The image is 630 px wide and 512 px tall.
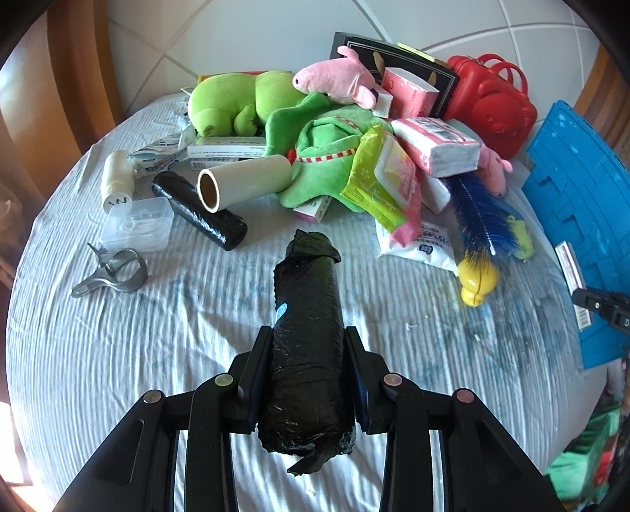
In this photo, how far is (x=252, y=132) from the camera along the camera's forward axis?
13.55 inches

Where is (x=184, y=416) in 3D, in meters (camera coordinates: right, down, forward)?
(-0.044, 0.053, 0.060)

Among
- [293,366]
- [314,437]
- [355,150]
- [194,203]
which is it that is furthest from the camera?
[355,150]

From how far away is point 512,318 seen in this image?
0.850 feet

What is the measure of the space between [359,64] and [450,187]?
0.218 m

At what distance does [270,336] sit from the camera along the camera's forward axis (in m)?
0.104

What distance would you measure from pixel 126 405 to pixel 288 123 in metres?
0.365

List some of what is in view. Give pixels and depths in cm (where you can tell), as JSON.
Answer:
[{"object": "clear case", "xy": [137, 229]}, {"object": "metal clip", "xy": [113, 271], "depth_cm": 20.5}, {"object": "cream tube", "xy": [242, 182], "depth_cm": 22.7}, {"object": "black bag roll", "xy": [306, 340], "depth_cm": 9.8}]

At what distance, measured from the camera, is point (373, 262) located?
0.869 feet

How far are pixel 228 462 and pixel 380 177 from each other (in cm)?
24.8

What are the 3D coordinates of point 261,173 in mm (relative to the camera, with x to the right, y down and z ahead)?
(-55, -87, 243)

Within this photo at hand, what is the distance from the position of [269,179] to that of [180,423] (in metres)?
0.236

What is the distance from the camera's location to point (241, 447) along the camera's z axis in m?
0.148

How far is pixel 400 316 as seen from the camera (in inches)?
9.27

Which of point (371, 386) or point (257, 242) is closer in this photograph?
point (371, 386)

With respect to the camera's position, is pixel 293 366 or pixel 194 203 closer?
pixel 293 366

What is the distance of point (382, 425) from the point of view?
62mm

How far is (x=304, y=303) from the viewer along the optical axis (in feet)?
0.357
